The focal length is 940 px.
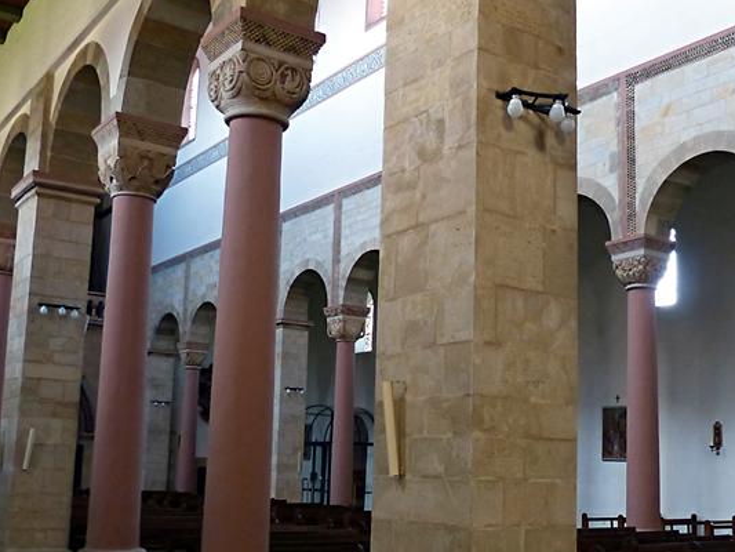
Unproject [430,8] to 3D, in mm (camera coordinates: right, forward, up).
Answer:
(330, 4941, 1362)

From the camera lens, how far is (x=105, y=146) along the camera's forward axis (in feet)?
31.6

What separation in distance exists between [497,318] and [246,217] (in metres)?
3.18

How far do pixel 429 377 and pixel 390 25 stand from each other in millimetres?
2011

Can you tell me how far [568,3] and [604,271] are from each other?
554 inches

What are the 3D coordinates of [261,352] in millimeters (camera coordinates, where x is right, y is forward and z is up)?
(-775, 6962, -566)

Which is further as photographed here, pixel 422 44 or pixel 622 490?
pixel 622 490

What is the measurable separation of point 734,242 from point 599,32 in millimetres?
4607

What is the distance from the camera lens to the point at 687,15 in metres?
13.4

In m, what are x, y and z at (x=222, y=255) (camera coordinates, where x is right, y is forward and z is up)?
(-1.09, 7.24, 0.14)

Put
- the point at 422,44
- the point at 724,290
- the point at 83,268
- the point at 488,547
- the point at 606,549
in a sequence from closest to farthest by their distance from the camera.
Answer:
the point at 488,547 → the point at 422,44 → the point at 606,549 → the point at 83,268 → the point at 724,290

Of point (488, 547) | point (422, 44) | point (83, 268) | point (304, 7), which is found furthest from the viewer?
point (83, 268)

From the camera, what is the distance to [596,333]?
60.8 feet

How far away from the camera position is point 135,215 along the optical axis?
9.32m

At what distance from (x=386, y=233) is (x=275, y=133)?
268cm

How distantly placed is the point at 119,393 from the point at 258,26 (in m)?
3.72

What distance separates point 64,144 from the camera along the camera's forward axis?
11.8 m

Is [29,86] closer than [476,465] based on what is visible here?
No

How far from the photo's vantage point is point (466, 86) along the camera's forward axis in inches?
181

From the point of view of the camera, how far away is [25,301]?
36.6 ft

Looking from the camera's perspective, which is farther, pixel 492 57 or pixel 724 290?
pixel 724 290

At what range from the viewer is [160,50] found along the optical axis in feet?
31.6

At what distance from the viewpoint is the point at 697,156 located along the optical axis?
42.4ft
